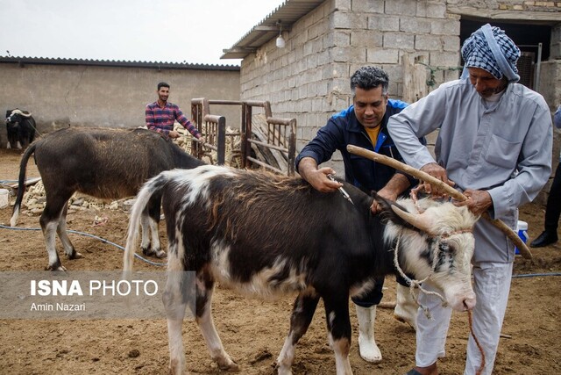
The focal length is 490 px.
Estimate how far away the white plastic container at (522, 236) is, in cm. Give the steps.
Opposite edges: (522, 220), (520, 254)
Real size ≈ 35.7 cm
Apparent size = √((522 − 520)² + (254 − 220)²) = 34 px
Depth = focal length × real size / apparent size = 490 × 35.7 / 34 = 514.5 cm
